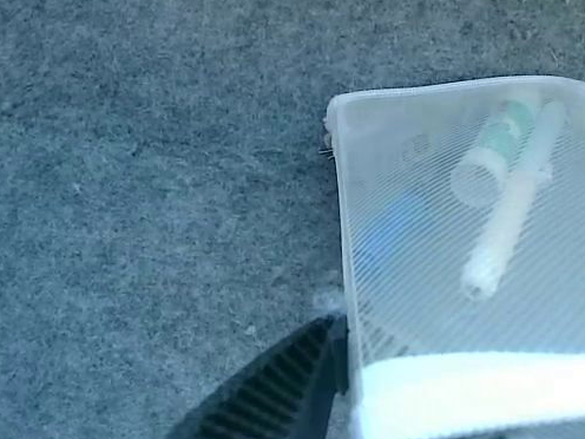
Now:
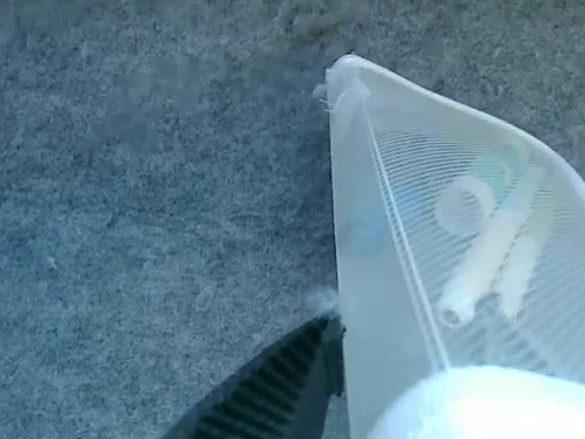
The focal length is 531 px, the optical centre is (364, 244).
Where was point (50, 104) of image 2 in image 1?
[76, 34]
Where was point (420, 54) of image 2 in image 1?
out of view
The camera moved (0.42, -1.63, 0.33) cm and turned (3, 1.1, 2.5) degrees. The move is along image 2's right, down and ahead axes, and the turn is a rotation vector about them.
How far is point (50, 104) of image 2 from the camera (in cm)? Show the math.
In image 1: (76, 34)
Lens distortion: small
Without the rotation = (76, 34) rotated by (-3, -1.1, -2.5) degrees = (60, 76)
Shift in y = 76 - 104 = -28 px
Pixels from centre = 76 - 244 = -168 px
Depth = (focal length × move down - pixels from centre × move ahead) / shift = (531 × (-1.63) - (-168) × 0.33) / (-28) = (-865.53 - (-55.44)) / (-28) = -810.09 / (-28) = 28.9 cm
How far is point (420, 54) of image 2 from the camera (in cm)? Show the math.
In image 1: out of view, so can't triangulate
Depth ≈ 29.1 cm
